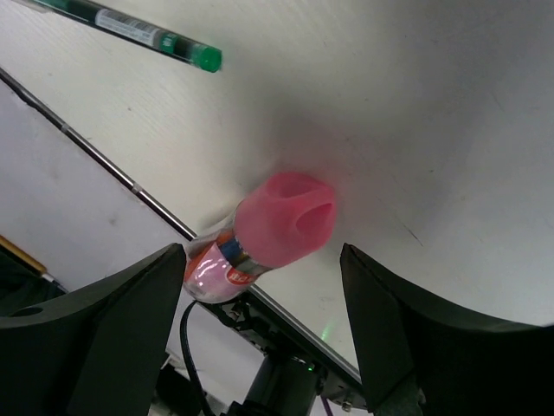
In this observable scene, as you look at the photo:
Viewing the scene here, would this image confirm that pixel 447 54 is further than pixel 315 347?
No

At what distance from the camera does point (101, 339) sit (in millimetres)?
78

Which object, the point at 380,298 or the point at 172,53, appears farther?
the point at 172,53

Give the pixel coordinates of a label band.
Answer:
[227,264]

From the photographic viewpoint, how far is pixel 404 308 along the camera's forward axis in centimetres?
8.0

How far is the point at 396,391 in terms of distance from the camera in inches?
3.24

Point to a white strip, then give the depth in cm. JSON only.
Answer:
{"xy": [131, 26], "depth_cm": 14.6}

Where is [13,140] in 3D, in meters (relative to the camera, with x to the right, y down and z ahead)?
(-0.228, -0.062, 0.289)

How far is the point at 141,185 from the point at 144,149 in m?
0.043

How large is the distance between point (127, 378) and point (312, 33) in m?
0.126

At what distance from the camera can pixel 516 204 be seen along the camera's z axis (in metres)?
0.134

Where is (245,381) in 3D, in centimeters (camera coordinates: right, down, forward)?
(-5.7, 30.0, 60.1)

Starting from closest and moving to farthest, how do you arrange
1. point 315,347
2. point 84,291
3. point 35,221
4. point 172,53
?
1. point 84,291
2. point 172,53
3. point 315,347
4. point 35,221

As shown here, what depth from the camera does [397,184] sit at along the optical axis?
0.153 m

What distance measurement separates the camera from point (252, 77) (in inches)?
5.77

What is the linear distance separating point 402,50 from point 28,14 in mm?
193

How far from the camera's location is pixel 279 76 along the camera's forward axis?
14.0 centimetres

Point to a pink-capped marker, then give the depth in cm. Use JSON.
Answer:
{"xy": [281, 221], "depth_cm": 15.0}

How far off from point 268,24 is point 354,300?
108 millimetres

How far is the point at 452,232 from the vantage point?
15.9 cm
